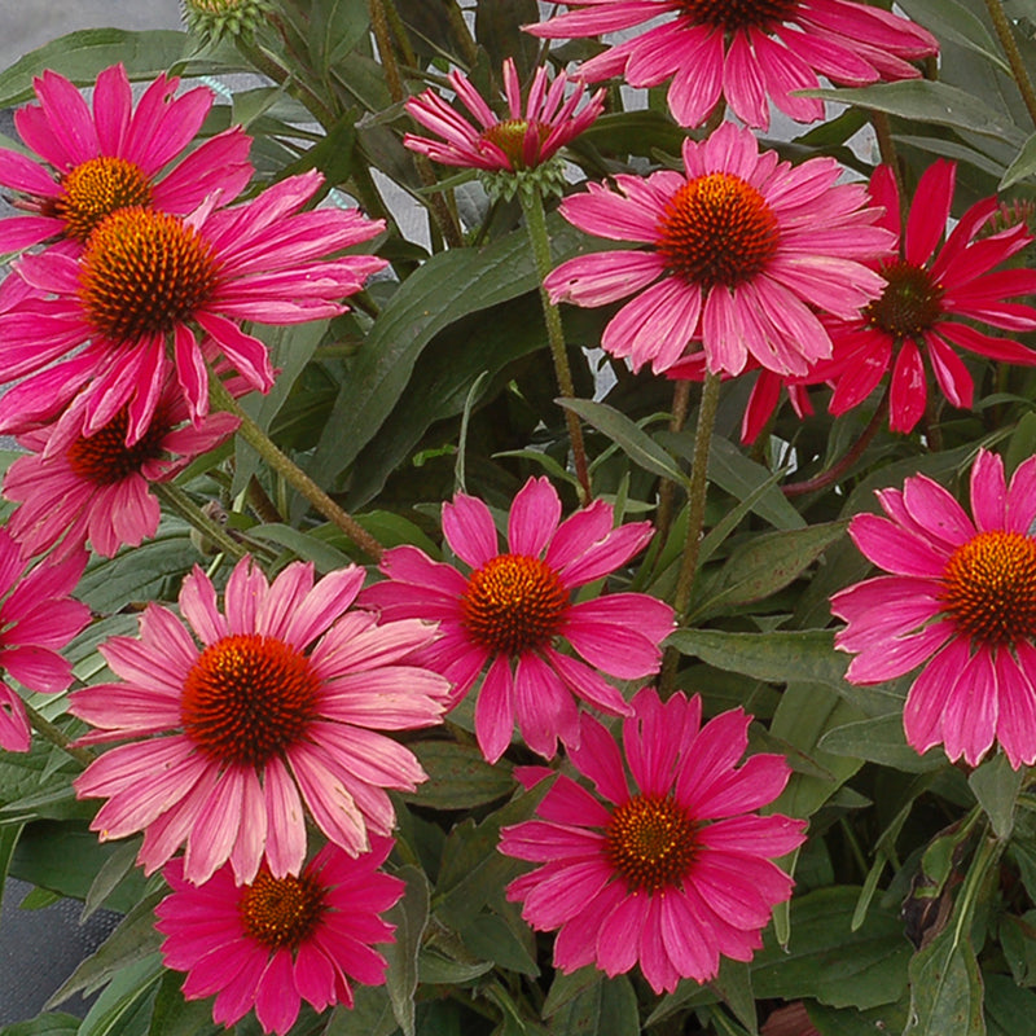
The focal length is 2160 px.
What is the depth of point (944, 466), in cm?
60.9
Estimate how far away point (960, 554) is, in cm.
49.5
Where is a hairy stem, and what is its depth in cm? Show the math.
Position in the image: (554, 333)
Edges: (531, 191), (585, 501)
Size in the image = sqrt((585 - 531)^2 + (501 - 191)^2) = 315 px
True size: about 8.1 cm
Depth = focal length * true size / size in the image = 2160 * 8.1 / 315 = 55.5 cm
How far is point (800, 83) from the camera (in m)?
0.517
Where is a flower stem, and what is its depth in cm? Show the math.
Position in the image: (693, 518)
Edges: (667, 697), (714, 373)
Size in the image = sqrt((714 - 667)^2 + (697 - 373)^2) = 327 px
True size: about 8.1 cm
Depth = focal length * true size / size in the image = 2160 * 8.1 / 327 = 53.5 cm
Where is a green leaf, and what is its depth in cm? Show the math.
Position in the image: (418, 328)
Edges: (310, 473), (553, 214)
Size in the image = sqrt((553 - 310)^2 + (473 - 214)^2) = 355 px
True size: about 10.4 cm
Depth = focal length * true size / size in the image = 2160 * 10.4 / 355 = 63.3 cm
